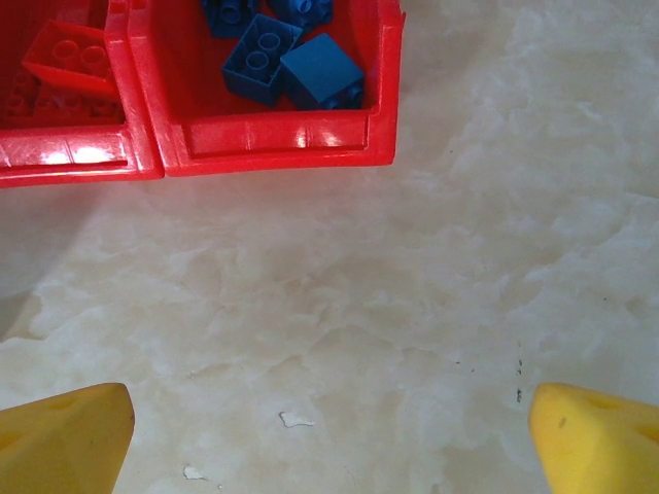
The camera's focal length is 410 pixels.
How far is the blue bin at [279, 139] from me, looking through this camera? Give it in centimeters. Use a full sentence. The distance from the camera to the blue bin at [279, 139] is 20.5 cm.
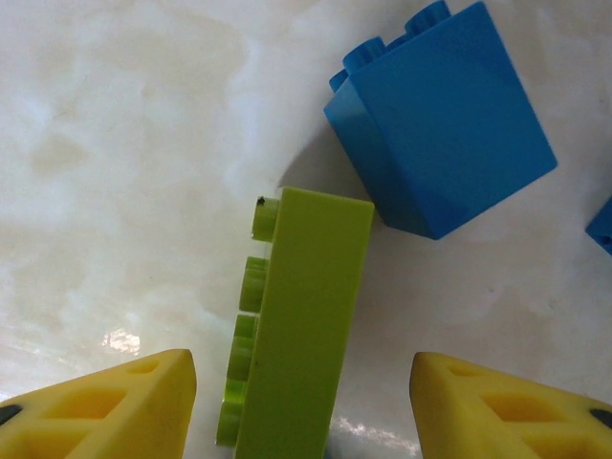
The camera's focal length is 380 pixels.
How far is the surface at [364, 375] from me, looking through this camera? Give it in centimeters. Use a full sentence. The distance from the camera to the surface at [364, 375] is 11.4 cm.
